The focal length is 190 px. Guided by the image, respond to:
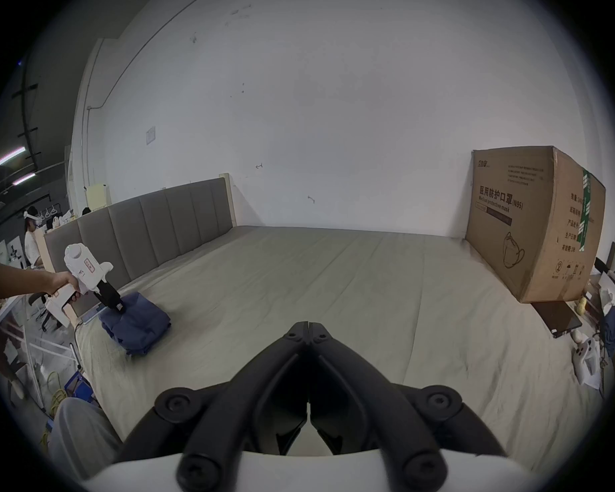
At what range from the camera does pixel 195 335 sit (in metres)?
0.377

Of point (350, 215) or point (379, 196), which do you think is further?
point (350, 215)

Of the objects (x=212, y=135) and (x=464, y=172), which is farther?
(x=212, y=135)

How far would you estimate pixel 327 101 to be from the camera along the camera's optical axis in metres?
0.835

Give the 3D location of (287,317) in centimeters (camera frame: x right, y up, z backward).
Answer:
(-4.9, -17.6, -44.2)

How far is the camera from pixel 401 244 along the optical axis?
0.816 metres

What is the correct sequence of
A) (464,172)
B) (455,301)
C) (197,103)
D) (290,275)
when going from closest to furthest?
(455,301)
(290,275)
(464,172)
(197,103)

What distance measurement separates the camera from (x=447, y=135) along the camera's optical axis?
27.34 inches

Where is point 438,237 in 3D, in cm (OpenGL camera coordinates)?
(70.9, 4.4, -87.1)

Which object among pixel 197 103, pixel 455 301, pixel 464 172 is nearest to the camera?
pixel 455 301

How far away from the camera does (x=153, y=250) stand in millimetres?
710

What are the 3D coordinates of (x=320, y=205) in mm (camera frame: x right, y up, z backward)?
(77, 237, -1087)

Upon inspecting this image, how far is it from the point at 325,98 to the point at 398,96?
39.6cm

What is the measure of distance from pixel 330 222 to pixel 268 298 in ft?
2.297

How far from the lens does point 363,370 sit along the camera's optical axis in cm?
6.4

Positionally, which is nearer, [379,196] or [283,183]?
[379,196]

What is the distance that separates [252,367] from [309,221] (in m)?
1.101

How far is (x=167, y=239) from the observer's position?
31.11 inches

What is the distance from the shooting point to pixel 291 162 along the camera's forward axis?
3.426ft

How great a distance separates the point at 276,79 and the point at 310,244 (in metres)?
1.021

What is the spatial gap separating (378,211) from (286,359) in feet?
3.363

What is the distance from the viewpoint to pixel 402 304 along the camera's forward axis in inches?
17.50

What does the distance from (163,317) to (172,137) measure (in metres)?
1.668
